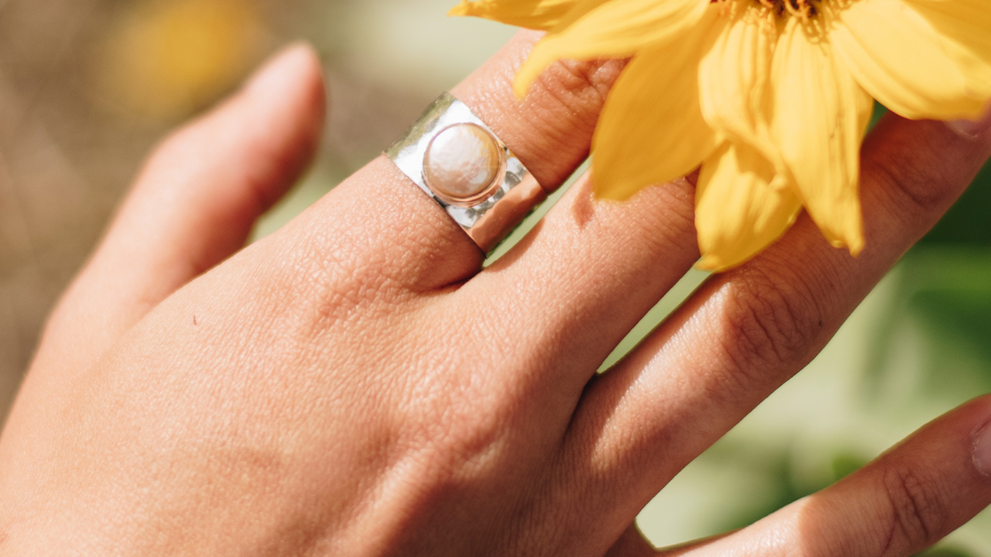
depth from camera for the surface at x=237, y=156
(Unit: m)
Somewhere near 0.304 m.
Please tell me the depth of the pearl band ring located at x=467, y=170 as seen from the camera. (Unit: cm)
It's about 25.9 cm away.
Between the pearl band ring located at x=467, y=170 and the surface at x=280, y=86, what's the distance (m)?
The distance is about 0.063 m.
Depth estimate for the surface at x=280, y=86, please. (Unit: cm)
About 31.0 cm from the camera.
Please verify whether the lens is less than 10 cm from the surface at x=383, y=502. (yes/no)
No
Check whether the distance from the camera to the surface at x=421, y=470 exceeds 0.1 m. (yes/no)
Yes
